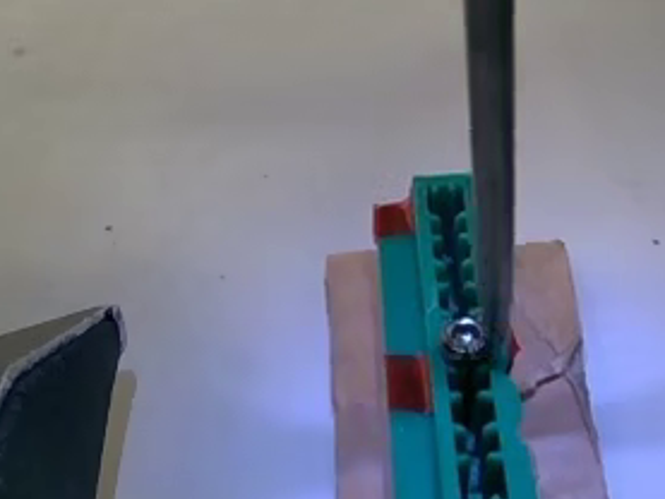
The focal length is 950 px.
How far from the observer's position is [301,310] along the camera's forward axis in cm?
11.3

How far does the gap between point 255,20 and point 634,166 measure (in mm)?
65

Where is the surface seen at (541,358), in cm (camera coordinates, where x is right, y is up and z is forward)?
(2.2, -1.2, 10.0)

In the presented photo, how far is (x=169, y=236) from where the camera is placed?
12.2 cm

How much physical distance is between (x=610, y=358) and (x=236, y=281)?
45 millimetres

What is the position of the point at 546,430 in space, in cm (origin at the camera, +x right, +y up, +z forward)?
(2.2, -1.9, 9.5)

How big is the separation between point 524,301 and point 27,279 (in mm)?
61

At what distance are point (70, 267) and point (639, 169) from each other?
75mm

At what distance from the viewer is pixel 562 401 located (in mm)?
97

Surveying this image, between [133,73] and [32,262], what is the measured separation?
3.9 centimetres

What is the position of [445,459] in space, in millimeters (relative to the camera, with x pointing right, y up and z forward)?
(10, -19, 84)

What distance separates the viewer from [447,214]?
102 mm

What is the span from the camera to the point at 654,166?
124mm

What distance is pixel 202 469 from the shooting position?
10.0 centimetres

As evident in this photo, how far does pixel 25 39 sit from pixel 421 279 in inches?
3.50

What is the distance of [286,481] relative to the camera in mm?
98

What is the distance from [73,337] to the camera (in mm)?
93

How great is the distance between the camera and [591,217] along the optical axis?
0.119 meters
